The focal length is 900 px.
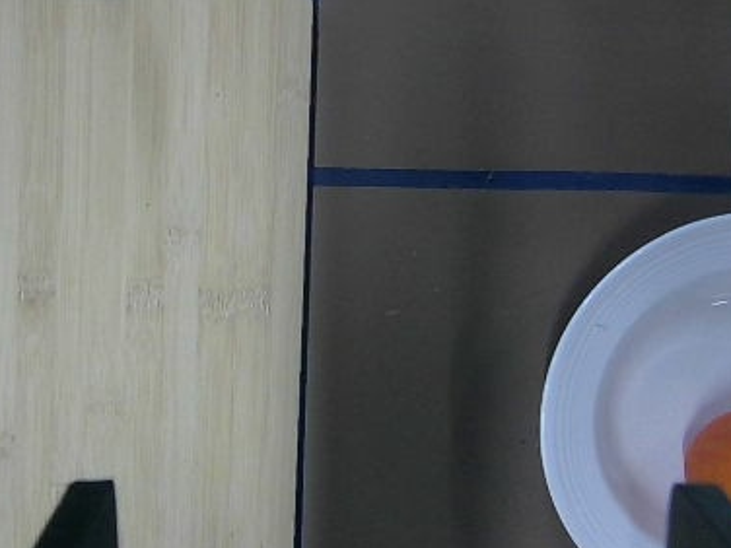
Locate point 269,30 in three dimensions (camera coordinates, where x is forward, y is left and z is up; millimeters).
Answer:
(461, 50, 127)

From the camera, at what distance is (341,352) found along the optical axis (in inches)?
19.80

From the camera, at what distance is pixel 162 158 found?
1.532 ft

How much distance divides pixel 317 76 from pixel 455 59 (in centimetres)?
7.5

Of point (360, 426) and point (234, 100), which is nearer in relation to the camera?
point (234, 100)

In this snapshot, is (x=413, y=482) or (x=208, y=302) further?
(x=413, y=482)

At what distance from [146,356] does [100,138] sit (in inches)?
4.68

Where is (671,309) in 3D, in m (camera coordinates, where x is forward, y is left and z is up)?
(0.498, -0.163, -0.019)

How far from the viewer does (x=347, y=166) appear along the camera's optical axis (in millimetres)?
488

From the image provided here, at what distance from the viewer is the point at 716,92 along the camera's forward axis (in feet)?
1.640

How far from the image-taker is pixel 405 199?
49.3cm

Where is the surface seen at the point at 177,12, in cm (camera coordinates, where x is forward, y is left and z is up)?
(45.6, 9.7, 13.6)

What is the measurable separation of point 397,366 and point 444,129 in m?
0.133

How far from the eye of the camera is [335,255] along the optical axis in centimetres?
49.4

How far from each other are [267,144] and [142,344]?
0.127 meters

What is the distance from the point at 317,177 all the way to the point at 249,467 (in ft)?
0.532

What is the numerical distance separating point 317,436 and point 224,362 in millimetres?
69

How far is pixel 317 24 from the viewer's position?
0.474 metres

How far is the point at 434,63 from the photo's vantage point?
1.582 feet

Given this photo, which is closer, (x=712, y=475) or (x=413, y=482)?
(x=712, y=475)

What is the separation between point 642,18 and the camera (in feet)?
1.604
